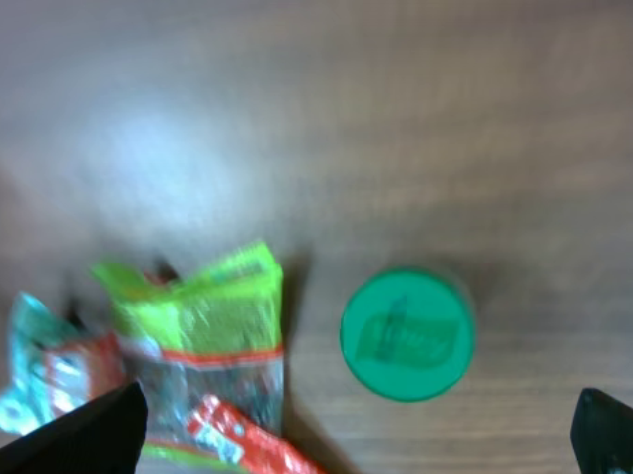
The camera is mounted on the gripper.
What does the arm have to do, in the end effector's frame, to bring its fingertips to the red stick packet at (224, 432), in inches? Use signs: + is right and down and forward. (-3.6, 6.5, 5.7)
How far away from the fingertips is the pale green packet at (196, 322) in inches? 8.8
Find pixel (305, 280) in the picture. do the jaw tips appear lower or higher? lower
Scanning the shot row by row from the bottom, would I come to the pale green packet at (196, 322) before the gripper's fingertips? no
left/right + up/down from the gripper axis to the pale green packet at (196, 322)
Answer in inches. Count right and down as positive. (-4.2, 3.8)
